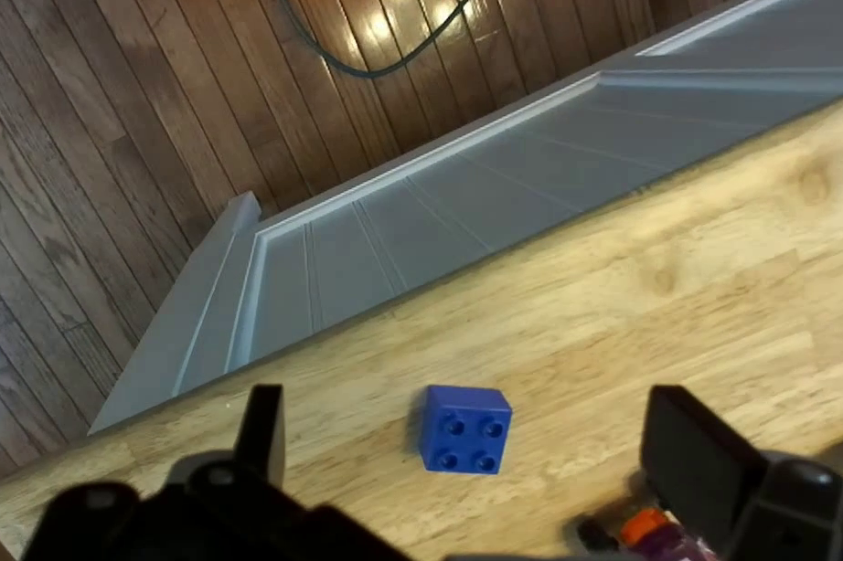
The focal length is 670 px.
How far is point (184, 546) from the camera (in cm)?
11.3
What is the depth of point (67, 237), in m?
1.162
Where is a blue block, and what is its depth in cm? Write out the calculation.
Position in the image: (467, 411)
Endpoints: (462, 473), (468, 387)
Size in the image = sqrt((468 - 462)**2 + (473 - 387)**2) = 86 px
Real size ~ 3.6 cm
Depth = focal length * real size / size in the image = 670 * 3.6 / 86 = 28.0 cm
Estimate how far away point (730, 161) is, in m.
0.270
